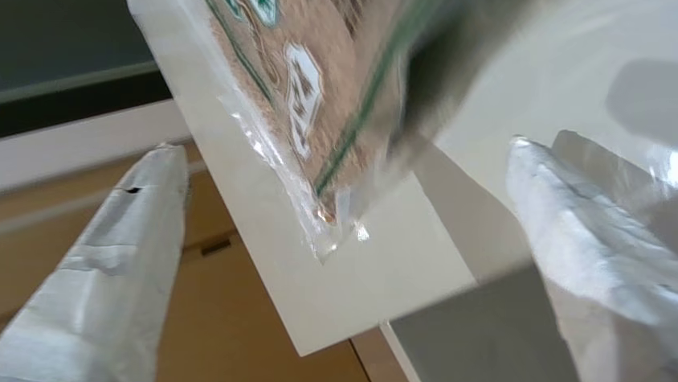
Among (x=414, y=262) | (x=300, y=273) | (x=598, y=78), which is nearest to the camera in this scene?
(x=598, y=78)

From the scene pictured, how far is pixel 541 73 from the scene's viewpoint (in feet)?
0.530

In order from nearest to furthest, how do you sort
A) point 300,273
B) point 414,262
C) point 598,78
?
1. point 598,78
2. point 414,262
3. point 300,273

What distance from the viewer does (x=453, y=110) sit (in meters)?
0.182

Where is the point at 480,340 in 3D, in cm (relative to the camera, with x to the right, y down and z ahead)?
(10.1, 10.8, 38.7)

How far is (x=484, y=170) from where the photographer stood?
18.9 centimetres

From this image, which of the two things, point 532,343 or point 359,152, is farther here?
point 532,343

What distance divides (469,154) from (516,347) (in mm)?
256

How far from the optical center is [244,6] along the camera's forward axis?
0.206 meters

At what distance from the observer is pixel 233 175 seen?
37.1 centimetres

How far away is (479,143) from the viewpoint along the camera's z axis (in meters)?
0.188

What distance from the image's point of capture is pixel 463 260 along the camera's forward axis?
212 millimetres

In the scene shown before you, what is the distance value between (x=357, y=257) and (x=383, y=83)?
140 mm

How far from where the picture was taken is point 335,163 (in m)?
0.207

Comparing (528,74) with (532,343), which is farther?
(532,343)

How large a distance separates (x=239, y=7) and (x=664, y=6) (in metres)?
0.150

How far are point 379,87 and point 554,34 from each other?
0.171ft

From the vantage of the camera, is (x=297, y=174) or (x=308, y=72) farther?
(x=297, y=174)

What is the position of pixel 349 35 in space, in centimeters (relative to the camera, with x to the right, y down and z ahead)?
(0.3, -4.5, 15.2)

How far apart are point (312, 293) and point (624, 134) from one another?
22.3cm

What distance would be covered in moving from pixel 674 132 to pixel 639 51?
0.073ft

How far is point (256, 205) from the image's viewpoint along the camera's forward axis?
354mm

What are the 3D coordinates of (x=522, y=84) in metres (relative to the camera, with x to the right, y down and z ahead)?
(0.057, -0.033, 0.168)
